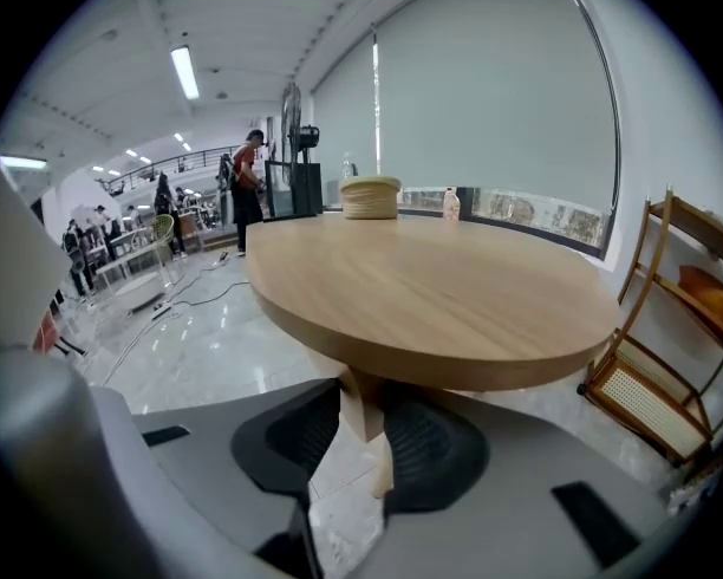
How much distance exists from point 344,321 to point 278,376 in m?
0.65

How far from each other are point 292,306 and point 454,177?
4.923 feet

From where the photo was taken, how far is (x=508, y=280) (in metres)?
0.09

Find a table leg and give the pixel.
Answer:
[359,414]

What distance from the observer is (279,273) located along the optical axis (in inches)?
4.43

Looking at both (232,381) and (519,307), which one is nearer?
(519,307)

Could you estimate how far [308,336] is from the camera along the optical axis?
71 mm

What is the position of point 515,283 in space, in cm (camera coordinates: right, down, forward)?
(9.6, -0.4, 9.0)

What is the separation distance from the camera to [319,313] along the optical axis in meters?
0.07

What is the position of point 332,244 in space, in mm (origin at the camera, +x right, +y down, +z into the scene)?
(-31, -49, 187)

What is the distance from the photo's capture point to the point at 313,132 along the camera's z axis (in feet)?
3.71

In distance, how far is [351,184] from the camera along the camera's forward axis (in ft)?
1.27

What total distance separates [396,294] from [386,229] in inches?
8.51

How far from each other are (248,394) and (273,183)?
2.31 meters

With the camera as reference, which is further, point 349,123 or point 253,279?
point 349,123

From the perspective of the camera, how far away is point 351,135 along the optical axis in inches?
73.06

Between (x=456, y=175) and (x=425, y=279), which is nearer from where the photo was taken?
(x=425, y=279)

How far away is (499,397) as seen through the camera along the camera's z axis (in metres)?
0.44
